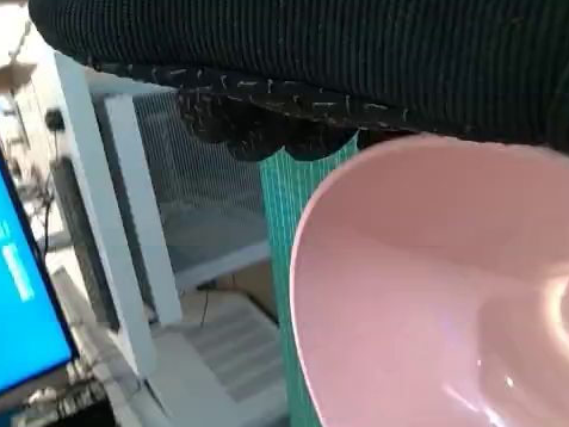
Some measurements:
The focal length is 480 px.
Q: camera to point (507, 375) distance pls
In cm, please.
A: 16.4 centimeters
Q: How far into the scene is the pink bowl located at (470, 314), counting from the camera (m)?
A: 0.163 meters
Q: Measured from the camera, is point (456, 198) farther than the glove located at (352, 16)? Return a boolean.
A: true
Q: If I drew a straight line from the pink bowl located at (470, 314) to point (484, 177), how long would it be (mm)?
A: 64 millimeters
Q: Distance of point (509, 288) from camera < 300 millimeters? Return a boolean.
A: true
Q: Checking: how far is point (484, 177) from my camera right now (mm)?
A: 116 millimeters
